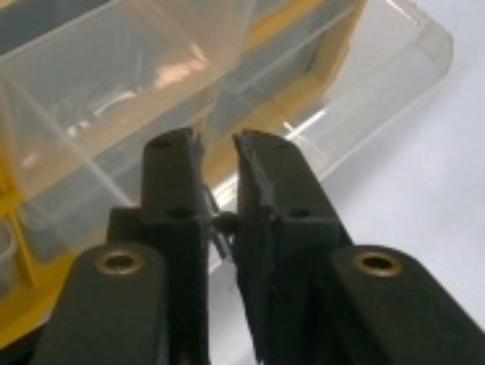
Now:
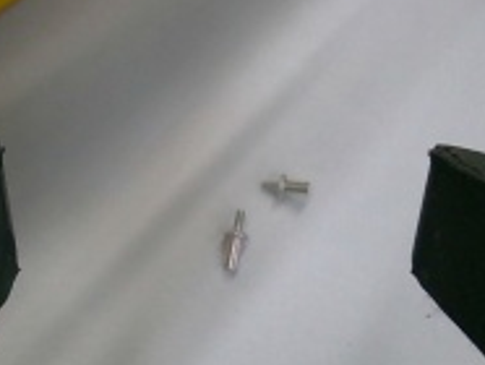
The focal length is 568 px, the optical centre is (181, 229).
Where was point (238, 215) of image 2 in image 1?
out of view
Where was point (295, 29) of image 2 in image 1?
hidden
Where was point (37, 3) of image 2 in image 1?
hidden
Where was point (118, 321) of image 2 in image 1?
out of view
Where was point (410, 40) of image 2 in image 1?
hidden
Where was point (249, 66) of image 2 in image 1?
hidden
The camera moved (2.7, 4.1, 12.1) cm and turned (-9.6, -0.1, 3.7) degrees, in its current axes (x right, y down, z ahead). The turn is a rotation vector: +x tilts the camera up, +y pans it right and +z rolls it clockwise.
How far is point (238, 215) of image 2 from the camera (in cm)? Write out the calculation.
In image 1: out of view, so can't triangulate
Depth by eye ≈ 20.0 cm
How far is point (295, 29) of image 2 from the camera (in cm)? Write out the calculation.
In image 1: hidden, so can't triangulate
Depth by eye ≈ 23.2 cm
